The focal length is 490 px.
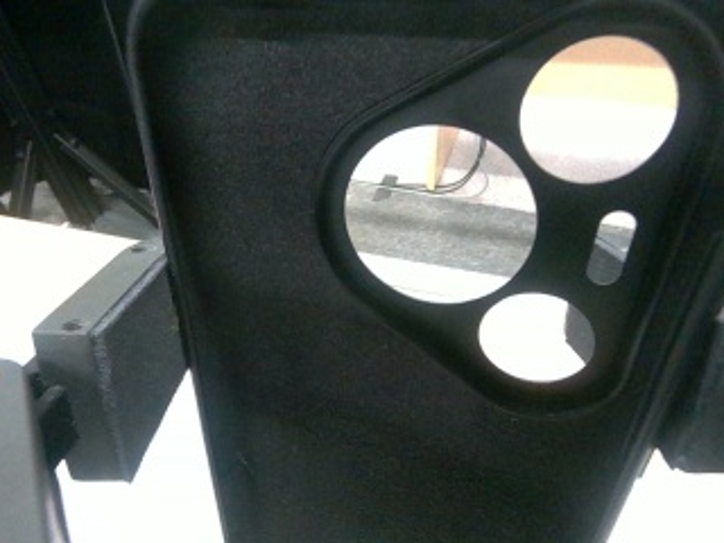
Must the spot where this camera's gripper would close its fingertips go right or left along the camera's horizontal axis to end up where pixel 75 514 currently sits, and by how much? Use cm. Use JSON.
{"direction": "left", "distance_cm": 14.2}

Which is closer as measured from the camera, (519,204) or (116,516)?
(116,516)

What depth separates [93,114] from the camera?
1.263 m

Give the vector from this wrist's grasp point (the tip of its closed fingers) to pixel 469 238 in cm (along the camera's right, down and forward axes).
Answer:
(29.6, -10.1, 128.4)

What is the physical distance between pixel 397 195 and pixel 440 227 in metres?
0.201

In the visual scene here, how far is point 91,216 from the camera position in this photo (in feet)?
4.786

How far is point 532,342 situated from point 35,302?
1.172ft

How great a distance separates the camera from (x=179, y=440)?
254 mm

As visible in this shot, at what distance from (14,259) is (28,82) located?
106.5 centimetres

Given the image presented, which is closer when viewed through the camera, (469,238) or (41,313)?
(41,313)

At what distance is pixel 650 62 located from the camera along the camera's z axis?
113.5 cm

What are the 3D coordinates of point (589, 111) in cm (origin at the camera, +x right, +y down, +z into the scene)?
(58.3, -41.0, 127.5)

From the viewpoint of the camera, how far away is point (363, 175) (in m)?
1.659

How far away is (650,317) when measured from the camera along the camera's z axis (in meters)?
0.076

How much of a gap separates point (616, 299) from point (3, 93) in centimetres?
151.3

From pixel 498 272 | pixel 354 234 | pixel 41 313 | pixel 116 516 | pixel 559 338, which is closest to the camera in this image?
pixel 116 516

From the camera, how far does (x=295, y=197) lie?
73 mm

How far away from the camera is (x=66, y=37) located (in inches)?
44.14

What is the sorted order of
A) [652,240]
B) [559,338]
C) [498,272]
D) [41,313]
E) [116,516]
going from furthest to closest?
[498,272], [41,313], [559,338], [116,516], [652,240]

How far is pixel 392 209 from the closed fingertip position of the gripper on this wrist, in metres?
1.417

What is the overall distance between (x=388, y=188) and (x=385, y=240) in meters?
0.256

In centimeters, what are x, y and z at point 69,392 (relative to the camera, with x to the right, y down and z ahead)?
(-4.3, 1.8, 7.0)

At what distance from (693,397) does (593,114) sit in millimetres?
1382

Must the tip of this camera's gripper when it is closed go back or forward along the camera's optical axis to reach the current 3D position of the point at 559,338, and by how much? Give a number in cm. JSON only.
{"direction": "forward", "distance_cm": 19.8}

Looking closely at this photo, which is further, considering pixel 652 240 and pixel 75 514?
pixel 75 514

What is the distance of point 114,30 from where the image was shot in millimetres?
1081

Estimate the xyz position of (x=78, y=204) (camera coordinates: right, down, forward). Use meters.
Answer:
(-0.839, -0.197, 1.418)
